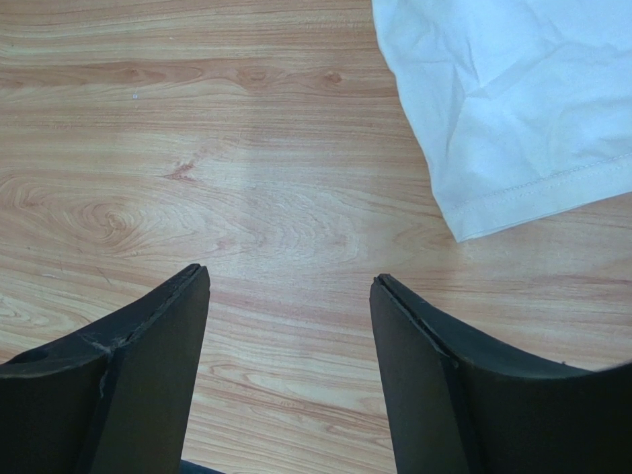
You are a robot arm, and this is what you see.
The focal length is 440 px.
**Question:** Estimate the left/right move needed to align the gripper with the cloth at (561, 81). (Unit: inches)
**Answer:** right: 5.1 inches

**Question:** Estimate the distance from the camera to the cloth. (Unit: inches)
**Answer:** 7.9 inches

